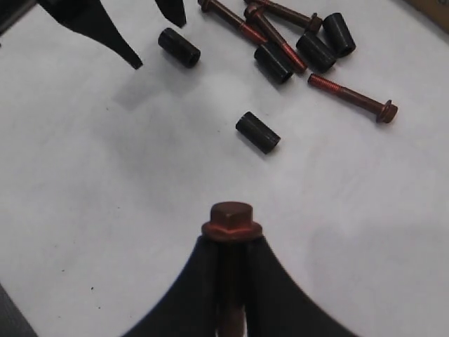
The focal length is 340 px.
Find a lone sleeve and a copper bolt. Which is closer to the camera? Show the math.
Lone sleeve: at (179, 47), depth ≈ 28.5 cm
Copper bolt: at (231, 223), depth ≈ 10.4 cm
Compare the depths: 10.4 < 28.5
Closer to the camera: copper bolt
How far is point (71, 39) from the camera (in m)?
0.302
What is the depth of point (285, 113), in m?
0.288
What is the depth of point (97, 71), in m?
0.295
